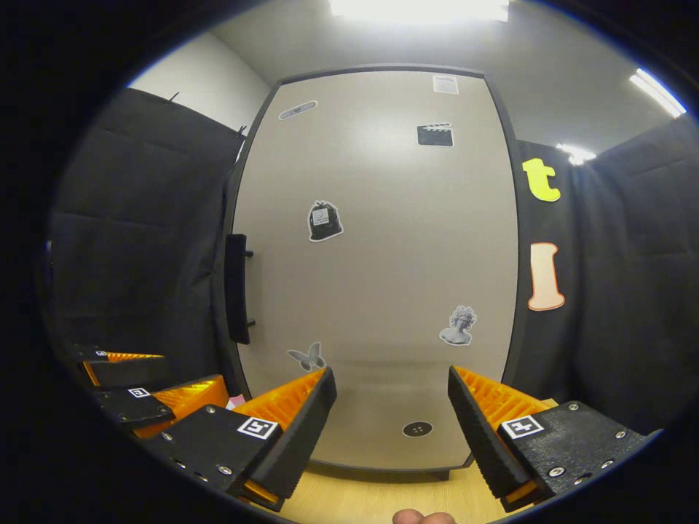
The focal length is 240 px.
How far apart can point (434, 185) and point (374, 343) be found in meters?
0.204

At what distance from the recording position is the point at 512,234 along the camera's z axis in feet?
0.664

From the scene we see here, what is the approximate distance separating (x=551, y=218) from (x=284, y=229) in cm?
116.6

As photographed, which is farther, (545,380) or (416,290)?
(545,380)

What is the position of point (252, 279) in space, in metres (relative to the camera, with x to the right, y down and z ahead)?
(-0.123, 0.023, 0.276)

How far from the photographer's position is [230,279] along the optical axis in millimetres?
242

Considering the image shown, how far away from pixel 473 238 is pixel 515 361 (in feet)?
0.563

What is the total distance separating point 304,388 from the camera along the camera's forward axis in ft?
0.405

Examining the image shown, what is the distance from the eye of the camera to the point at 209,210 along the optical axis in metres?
0.930

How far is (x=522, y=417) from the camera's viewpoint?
0.184 feet

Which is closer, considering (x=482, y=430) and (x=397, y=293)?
(x=482, y=430)

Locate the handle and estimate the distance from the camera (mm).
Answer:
(237, 288), 241 mm

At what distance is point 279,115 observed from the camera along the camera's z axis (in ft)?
0.940

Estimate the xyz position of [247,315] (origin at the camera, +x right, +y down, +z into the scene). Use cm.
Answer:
(-13.4, 7.6, 27.6)

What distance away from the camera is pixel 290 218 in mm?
266

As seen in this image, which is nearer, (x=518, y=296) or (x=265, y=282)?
(x=518, y=296)

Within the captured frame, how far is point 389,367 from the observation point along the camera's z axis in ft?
0.766

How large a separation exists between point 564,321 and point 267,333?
103.5cm
